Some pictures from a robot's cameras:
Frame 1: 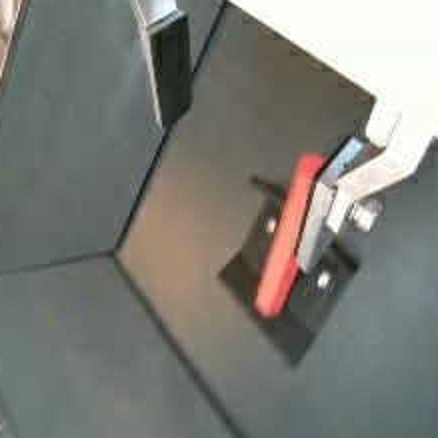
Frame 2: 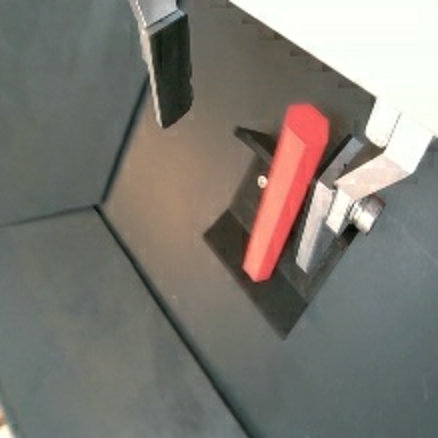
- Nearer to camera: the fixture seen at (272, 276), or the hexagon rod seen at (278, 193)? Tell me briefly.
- That's the hexagon rod.
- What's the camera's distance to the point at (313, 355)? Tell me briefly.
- Estimated at 33.2 cm.
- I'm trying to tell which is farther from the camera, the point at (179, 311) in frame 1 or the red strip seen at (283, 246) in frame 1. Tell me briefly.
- The point at (179, 311) in frame 1 is deeper.
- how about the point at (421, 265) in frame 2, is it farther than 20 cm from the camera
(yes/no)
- yes
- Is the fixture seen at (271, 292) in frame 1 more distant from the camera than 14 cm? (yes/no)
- yes
